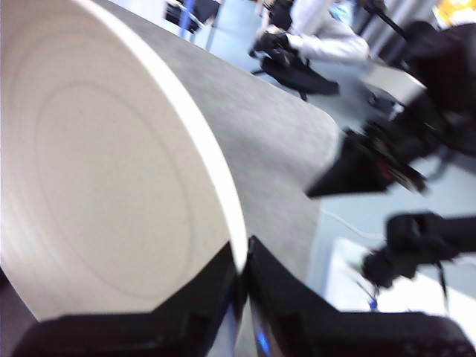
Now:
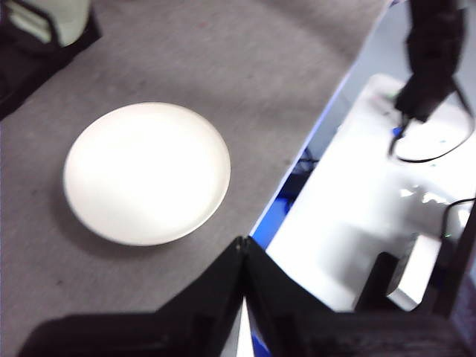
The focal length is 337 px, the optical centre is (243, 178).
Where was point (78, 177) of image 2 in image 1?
out of view
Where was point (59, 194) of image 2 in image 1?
out of view
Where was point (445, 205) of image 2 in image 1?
out of view
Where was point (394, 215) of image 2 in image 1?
out of view
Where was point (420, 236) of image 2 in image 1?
out of view
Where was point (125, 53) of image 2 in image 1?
hidden
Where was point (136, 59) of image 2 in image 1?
hidden
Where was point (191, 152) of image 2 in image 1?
out of view
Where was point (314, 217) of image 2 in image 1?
out of view
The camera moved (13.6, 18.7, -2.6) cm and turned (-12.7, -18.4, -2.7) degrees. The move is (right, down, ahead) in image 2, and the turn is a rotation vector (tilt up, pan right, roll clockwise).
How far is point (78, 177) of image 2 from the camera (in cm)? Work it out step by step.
Same point in image 1: out of view, so can't triangulate
Depth ≈ 42.2 cm
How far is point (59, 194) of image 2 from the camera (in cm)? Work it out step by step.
Same point in image 1: out of view, so can't triangulate
Depth ≈ 42.6 cm
